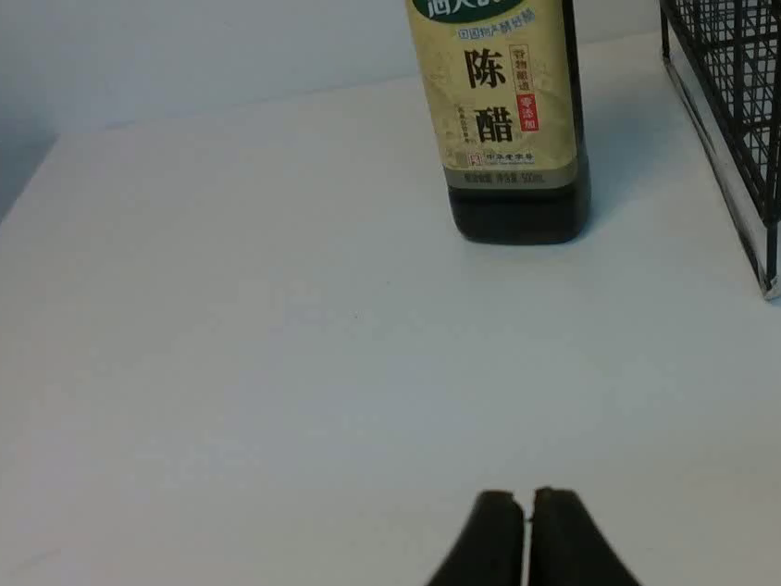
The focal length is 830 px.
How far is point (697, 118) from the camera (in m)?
0.435
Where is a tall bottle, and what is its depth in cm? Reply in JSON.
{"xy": [494, 44], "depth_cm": 30.9}
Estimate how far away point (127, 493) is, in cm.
31.0
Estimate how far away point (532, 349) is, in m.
0.333
